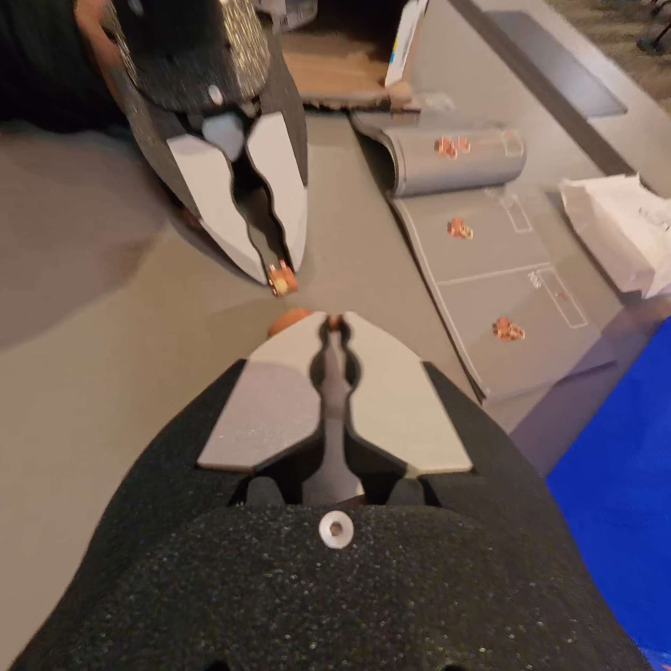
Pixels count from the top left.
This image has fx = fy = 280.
Q1. Which sits closer to the camera, the cardboard box at pixel (337, 72) or the tiny brown brick at pixel (334, 323), in this frame?
A1. the tiny brown brick

Q2. If I'm looking through this camera, how far away is the white paper bag at pixel (617, 232)? No need to be exact. Spell it out.
A2. twenty-four centimetres

Q3. So how far away from us is the spot at (376, 185) in this picture? No need to be exact. Spell it out.
A3. twenty-seven centimetres

Q4. What is the true 3D distance from the cardboard box at pixel (337, 72) to the spot at (376, 185)? No need to be exact. Spell it out.
A4. seventeen centimetres

